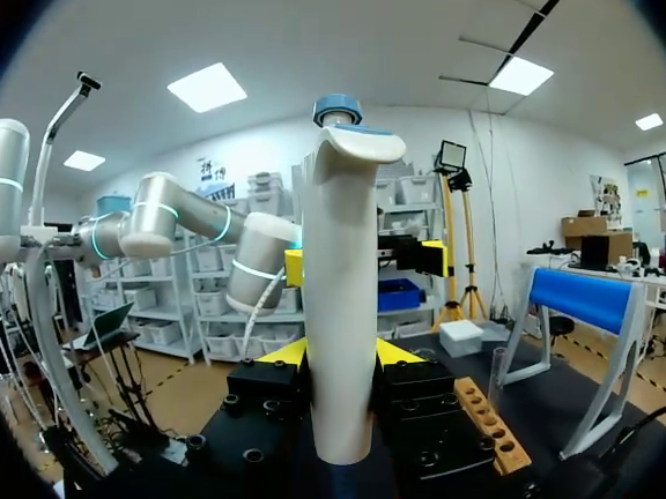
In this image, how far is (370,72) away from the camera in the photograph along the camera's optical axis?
177.7cm

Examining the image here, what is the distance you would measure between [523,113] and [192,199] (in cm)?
369.7

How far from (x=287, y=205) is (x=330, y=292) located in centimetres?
237.4

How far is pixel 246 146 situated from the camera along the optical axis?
2.576 meters

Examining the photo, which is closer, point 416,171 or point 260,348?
point 260,348

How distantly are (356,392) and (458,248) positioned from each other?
2.622m

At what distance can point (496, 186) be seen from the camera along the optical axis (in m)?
2.321

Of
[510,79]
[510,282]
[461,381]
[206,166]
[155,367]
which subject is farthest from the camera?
[206,166]

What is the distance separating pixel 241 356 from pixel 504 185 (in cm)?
343.9

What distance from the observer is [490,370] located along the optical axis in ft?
1.538

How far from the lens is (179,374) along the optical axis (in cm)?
183.3

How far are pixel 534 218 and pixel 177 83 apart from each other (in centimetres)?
411.2

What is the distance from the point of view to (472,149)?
2.333m

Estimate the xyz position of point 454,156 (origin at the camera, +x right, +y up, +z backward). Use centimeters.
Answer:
(96.5, 74.8, -167.2)

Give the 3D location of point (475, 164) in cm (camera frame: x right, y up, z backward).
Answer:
(162.7, 98.5, -233.3)

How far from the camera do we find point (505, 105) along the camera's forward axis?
2052 millimetres

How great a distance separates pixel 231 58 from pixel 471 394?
2297 millimetres

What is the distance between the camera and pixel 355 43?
1.376 meters

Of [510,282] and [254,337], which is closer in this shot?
[254,337]

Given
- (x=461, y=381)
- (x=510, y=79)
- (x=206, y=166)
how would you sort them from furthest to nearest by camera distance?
(x=206, y=166)
(x=510, y=79)
(x=461, y=381)

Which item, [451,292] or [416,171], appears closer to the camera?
[451,292]

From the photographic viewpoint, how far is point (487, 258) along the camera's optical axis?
2.326 meters

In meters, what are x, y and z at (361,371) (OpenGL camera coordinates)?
(0.010, -0.043, -0.077)
